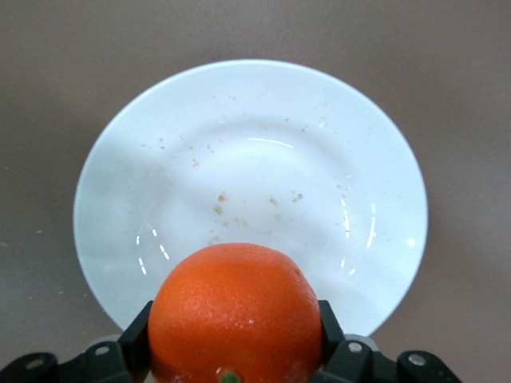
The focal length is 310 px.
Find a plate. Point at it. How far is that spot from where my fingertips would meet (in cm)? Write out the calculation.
Where the fingertips would meet: at (238, 311), depth ≈ 16.4 cm
Plate: at (263, 152), depth ≈ 20.7 cm
Forward = object depth - fingertip depth = 20.7 - 16.4 = 4.3 cm
Right of the fingertips ≈ 1.4 cm
Down from the fingertips ≈ -9.1 cm
Straight-line distance = √(forward² + right² + down²) = √(4.3² + 1.4² + (-9.1)²) = 10.2 cm
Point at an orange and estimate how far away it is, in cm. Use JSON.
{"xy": [235, 309], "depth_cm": 11.4}
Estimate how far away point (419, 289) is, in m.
0.255
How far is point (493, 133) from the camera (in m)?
0.214
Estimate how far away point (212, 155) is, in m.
0.206
